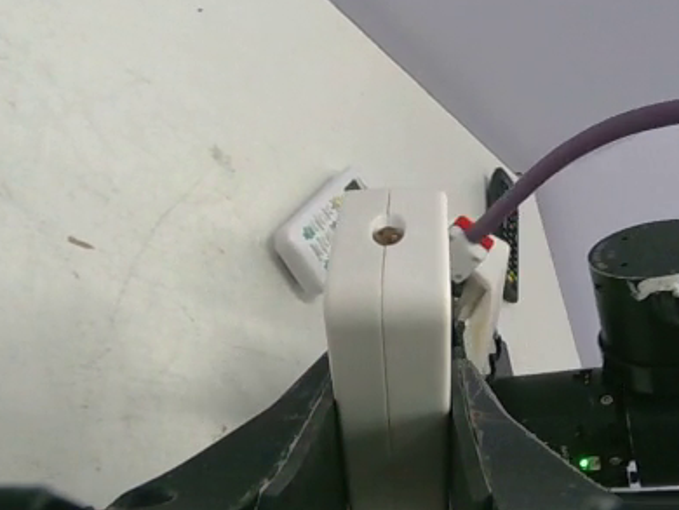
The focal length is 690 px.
Which is farther away in this picture, the spot at (98, 415) or the slim white remote at (387, 338)? Answer in a sentence.
Answer:
Between the spot at (98, 415) and the slim white remote at (387, 338), the one lying at greater depth is the spot at (98, 415).
the camera and the spot at (606, 209) less than 130 centimetres apart? Yes or no?
Answer:
Yes
What's the camera depth reading for the spot at (101, 484), in cm? Answer in a sentence.
Answer:
The estimated depth of the spot at (101, 484) from the camera is 29.0 centimetres.
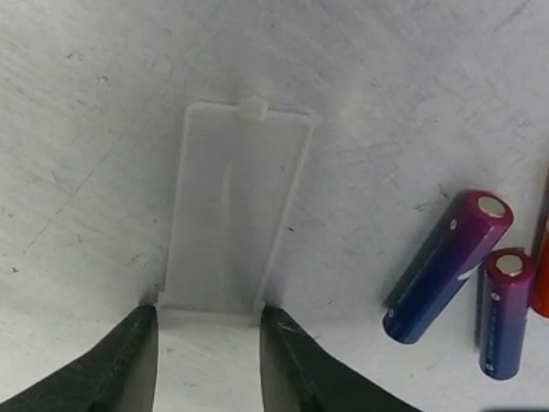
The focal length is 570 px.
the camera and the white battery cover at (235, 199) less than 20 centimetres apart? Yes or no?
Answer:
Yes
What's the camera depth reading for the spot at (261, 280), in cm? Answer in a sentence.
Answer:
The estimated depth of the spot at (261, 280) from the camera is 13.7 centimetres.
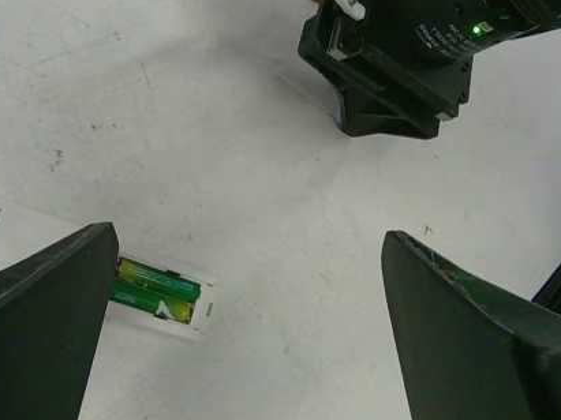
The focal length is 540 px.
the camera and the spot at (142, 111) less than 20 centimetres apart? Yes or no?
Answer:
No
What's the camera depth reading for the spot at (139, 227), in cm? Answer in a sentence.
Answer:
The estimated depth of the spot at (139, 227) from the camera is 28.7 centimetres.
